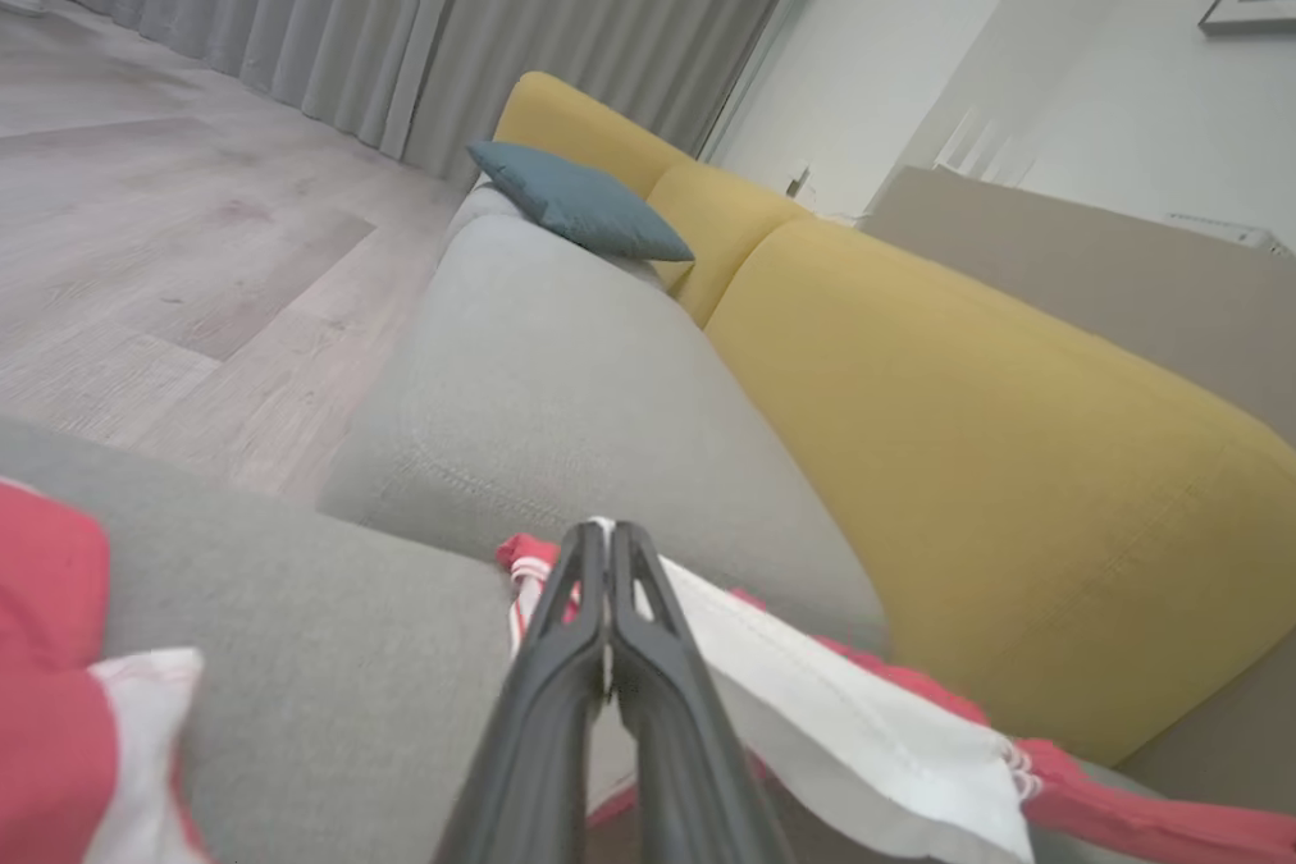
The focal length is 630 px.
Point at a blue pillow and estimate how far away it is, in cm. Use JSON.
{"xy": [565, 193], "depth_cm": 145.9}
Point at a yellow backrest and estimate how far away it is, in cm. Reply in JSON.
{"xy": [1089, 522], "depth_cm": 56.0}
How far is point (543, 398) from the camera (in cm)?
60.8
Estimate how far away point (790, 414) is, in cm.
104.6
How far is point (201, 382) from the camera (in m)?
0.965
